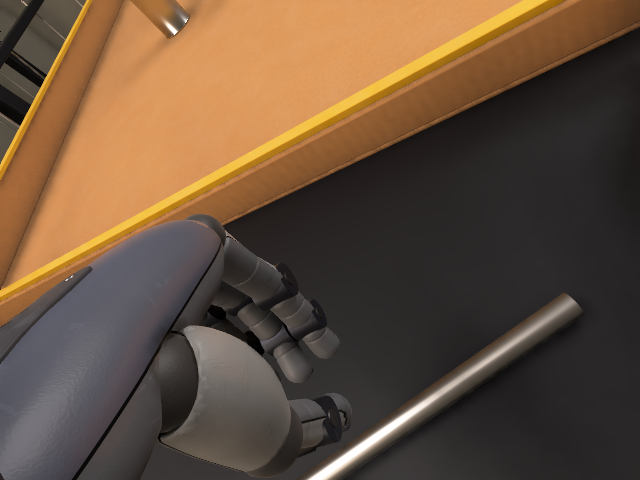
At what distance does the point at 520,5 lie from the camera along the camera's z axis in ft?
0.972

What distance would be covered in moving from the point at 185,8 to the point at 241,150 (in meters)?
0.609

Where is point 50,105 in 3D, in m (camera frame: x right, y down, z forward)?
(-0.625, -0.312, 0.958)

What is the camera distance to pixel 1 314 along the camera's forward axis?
616mm

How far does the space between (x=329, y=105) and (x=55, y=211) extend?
1.977ft

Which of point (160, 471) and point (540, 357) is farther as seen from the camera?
point (160, 471)

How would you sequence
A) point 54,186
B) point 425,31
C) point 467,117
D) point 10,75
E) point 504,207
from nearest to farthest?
point 504,207 < point 467,117 < point 425,31 < point 54,186 < point 10,75

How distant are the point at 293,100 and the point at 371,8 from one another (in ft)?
0.482

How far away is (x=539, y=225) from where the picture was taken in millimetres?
275

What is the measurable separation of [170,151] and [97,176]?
0.684 ft

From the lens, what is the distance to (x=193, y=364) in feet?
0.308

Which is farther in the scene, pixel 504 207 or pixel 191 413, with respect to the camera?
pixel 504 207

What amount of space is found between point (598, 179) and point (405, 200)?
13.4cm

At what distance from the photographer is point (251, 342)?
0.197 m

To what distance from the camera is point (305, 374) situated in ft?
0.627

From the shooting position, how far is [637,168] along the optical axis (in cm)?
25.8

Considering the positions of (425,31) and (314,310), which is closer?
(314,310)

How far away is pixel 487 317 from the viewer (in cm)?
26.6

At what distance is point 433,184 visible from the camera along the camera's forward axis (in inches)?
13.29

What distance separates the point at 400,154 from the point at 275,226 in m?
0.142

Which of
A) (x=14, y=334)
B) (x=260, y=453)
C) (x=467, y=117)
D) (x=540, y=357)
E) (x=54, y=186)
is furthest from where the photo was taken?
(x=54, y=186)

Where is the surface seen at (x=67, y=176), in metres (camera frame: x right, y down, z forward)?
(-0.506, -0.127, 0.828)

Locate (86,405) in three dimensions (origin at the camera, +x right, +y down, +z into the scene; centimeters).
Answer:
(-4.0, 2.8, 7.1)
